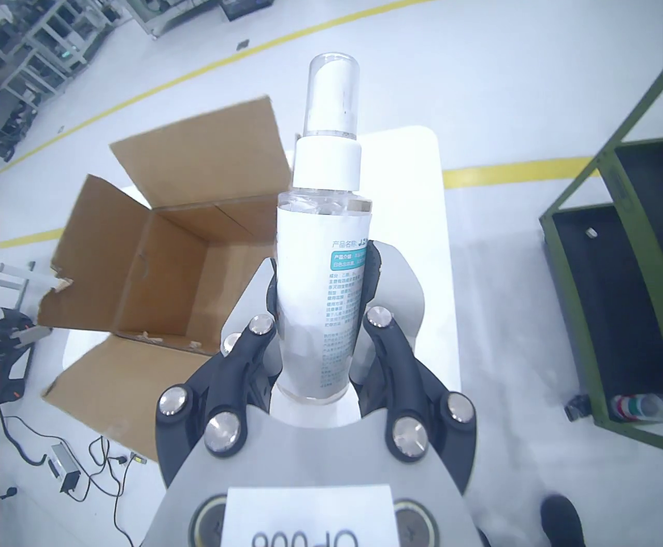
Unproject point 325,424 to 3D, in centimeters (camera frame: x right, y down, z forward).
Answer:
(0.4, 25.9, 39.3)

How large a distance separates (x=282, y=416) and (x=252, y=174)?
394 mm

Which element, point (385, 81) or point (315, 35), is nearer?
point (385, 81)

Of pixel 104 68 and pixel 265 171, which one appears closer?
pixel 265 171

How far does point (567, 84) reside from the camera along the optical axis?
1038 mm

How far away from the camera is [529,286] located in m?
0.876

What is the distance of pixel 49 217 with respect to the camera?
84.58 inches

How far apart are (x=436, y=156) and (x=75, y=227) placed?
0.623 meters

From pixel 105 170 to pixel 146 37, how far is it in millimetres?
2056

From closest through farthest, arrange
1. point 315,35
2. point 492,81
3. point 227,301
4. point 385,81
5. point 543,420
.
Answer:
point 227,301 < point 543,420 < point 492,81 < point 385,81 < point 315,35

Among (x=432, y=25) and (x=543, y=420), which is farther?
(x=432, y=25)

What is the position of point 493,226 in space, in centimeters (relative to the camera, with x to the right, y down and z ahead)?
(69.2, -15.4, 97.4)

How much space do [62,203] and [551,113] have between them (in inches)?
141.98

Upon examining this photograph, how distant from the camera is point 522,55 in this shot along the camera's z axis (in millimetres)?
1155

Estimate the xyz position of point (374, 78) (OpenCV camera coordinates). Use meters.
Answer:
(0.306, -1.089, 1.405)

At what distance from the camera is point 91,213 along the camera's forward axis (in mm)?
368

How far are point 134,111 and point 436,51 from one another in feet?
8.398

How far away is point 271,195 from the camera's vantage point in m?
0.378

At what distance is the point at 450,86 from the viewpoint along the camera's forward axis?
123.0cm

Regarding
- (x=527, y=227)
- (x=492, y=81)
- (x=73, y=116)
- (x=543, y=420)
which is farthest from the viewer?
(x=73, y=116)

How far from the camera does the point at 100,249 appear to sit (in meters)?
0.378

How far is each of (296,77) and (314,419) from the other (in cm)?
194.2

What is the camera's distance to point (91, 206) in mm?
368
